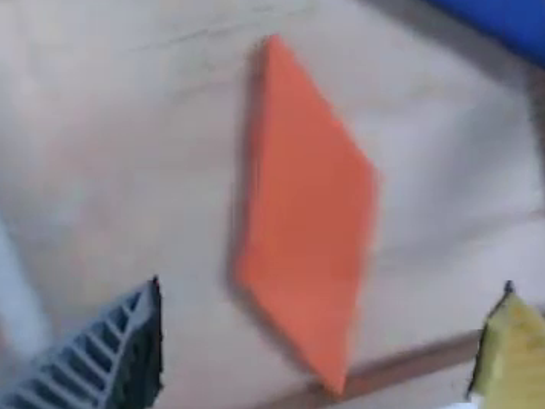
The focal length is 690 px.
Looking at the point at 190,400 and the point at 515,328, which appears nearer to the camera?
the point at 515,328

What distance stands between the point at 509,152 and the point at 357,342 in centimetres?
5.1

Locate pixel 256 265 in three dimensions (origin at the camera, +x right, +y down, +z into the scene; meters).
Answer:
(-0.003, 0.012, 0.139)

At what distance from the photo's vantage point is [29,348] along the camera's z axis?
146mm

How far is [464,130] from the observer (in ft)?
0.47

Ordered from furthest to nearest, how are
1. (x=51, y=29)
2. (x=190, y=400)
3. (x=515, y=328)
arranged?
(x=190, y=400)
(x=51, y=29)
(x=515, y=328)

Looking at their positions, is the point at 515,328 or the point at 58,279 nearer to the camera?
the point at 515,328

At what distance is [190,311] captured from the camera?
14.8cm

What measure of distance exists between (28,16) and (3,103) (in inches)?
0.70

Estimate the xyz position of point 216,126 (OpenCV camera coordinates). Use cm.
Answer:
(-1.1, -1.6, 13.7)

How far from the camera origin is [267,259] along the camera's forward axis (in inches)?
5.49

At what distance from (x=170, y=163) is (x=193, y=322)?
0.04 metres

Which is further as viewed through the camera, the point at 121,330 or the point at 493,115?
the point at 493,115

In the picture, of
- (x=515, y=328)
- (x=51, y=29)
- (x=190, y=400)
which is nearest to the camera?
(x=515, y=328)

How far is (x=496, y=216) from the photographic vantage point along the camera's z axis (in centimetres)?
15.1

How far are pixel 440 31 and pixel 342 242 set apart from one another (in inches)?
1.79

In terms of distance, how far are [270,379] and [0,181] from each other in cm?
7.2

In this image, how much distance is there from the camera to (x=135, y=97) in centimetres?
13.3

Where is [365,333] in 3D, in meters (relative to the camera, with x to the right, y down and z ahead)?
(0.020, 0.028, 0.155)

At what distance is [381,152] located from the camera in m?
0.14

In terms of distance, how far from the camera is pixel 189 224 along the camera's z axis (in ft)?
0.47

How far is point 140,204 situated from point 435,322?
2.74 inches

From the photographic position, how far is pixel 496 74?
14.2 cm
